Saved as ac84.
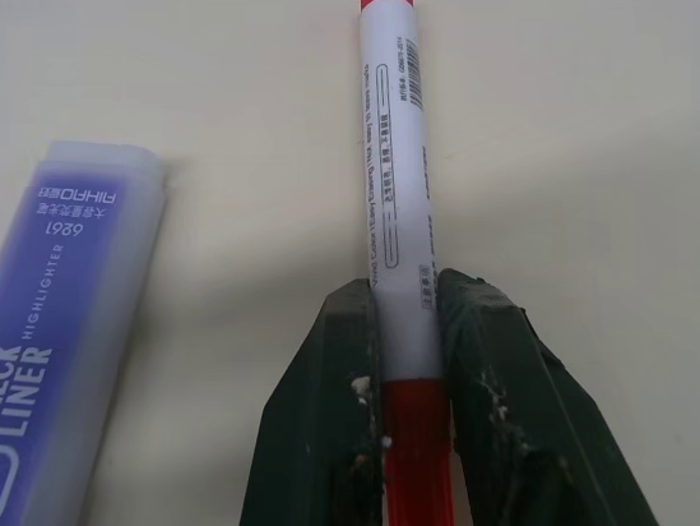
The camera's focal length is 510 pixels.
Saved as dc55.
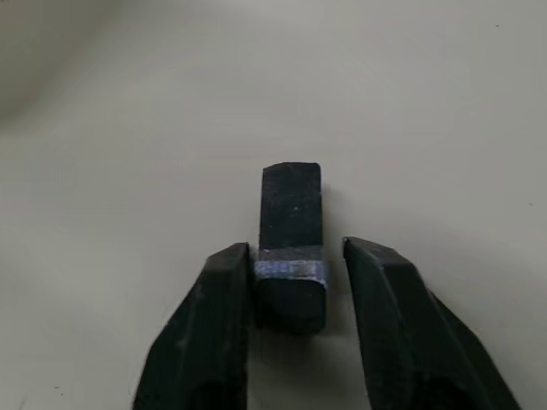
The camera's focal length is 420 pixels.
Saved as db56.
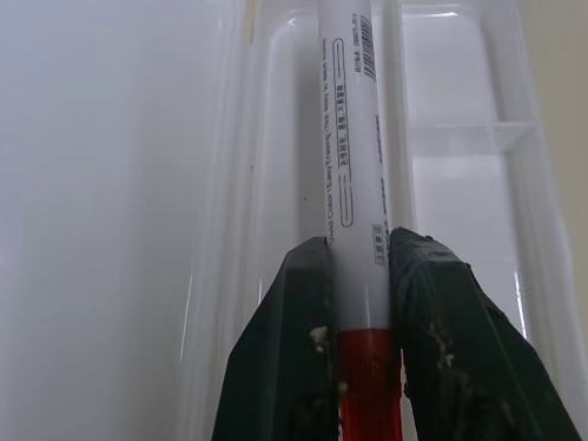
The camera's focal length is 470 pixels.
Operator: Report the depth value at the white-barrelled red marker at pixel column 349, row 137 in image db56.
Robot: Approximately 10.1 centimetres
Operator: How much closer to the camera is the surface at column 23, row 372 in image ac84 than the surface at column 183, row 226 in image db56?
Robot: 3.4 centimetres
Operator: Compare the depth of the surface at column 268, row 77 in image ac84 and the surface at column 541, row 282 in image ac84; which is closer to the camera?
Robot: The surface at column 541, row 282 in image ac84
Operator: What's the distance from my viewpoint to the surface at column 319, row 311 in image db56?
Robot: Approximately 7.0 centimetres
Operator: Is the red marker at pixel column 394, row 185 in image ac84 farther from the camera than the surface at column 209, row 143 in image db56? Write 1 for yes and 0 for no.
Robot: 0
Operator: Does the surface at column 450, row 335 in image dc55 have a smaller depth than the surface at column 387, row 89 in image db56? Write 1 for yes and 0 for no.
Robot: 1
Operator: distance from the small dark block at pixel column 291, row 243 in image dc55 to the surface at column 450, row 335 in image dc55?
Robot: Approximately 3.8 centimetres
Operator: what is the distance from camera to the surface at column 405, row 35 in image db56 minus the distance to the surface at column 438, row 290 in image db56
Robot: Approximately 8.3 centimetres
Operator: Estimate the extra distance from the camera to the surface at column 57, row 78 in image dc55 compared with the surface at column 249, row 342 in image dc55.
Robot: Approximately 3.5 centimetres
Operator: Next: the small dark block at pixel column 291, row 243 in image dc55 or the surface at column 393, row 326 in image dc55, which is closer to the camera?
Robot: The surface at column 393, row 326 in image dc55
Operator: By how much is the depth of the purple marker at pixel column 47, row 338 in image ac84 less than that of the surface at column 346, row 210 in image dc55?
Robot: 2.2 centimetres
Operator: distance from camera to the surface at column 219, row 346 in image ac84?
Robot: Approximately 10.2 centimetres
